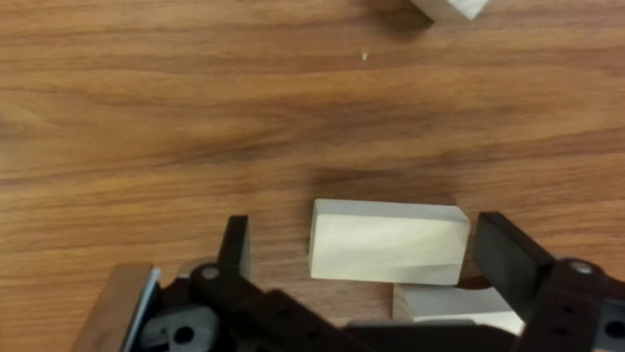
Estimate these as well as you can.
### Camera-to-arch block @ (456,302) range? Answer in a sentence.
The distance between the lens and the arch block @ (456,302) is 16.9 centimetres.

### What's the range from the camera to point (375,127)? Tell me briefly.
In camera coordinates, point (375,127) has a depth of 17.2 centimetres.

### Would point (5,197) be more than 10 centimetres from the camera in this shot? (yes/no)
yes

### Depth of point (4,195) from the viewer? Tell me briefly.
The depth of point (4,195) is 17.3 centimetres.

